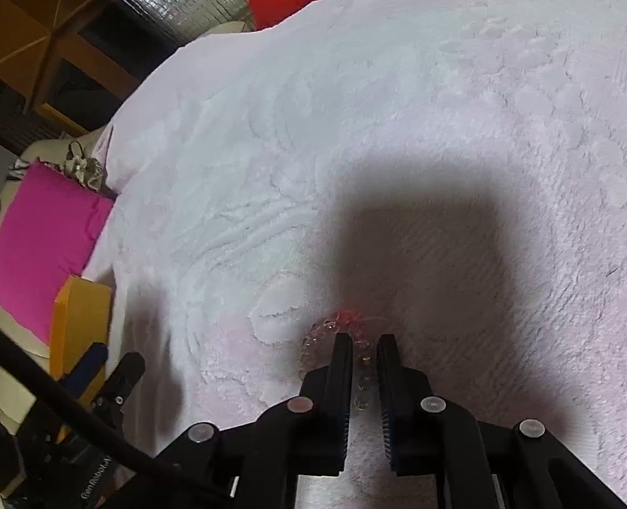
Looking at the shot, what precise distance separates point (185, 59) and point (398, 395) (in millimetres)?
652

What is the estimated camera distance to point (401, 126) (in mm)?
167

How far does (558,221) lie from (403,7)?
0.249 meters

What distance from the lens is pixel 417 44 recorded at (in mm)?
190

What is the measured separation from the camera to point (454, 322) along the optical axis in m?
0.117

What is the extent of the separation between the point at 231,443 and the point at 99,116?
122.7 cm

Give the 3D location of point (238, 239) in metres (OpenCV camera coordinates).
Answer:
(-0.051, -0.010, 0.214)

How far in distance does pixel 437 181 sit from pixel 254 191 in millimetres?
131

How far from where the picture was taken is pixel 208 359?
0.192 metres

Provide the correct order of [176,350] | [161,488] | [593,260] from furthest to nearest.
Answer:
[176,350], [593,260], [161,488]

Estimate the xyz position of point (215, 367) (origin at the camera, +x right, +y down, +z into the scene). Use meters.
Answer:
(-0.063, 0.070, 0.186)

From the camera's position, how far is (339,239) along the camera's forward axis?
0.163 metres

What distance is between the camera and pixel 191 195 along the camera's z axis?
30.0cm

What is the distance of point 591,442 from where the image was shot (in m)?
0.066

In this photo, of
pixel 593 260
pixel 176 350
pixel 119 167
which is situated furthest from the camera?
pixel 119 167

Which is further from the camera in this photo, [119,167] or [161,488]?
[119,167]

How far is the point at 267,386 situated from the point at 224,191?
16.3 centimetres

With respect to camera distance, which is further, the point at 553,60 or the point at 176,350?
the point at 176,350

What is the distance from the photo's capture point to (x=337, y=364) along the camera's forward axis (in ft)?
0.332

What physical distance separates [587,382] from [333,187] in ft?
0.518

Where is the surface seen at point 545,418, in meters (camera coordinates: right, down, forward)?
(0.080, 0.059, 0.081)

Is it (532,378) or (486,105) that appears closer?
(532,378)

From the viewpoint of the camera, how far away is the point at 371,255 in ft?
0.490
